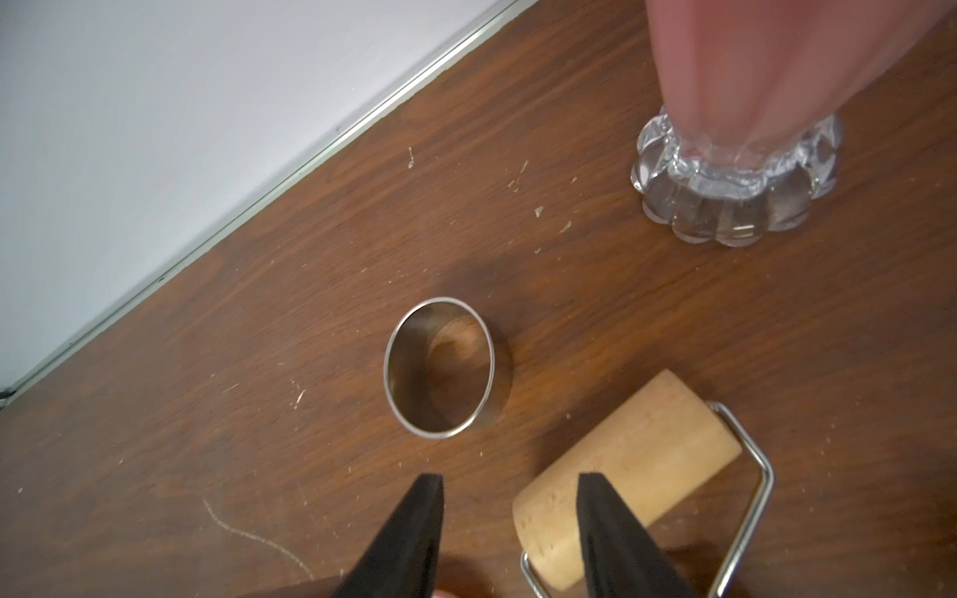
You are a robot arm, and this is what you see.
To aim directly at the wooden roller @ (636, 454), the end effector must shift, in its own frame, down.
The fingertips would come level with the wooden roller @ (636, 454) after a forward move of 3.5 cm.
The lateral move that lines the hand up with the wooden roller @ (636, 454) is 5.7 cm to the right.
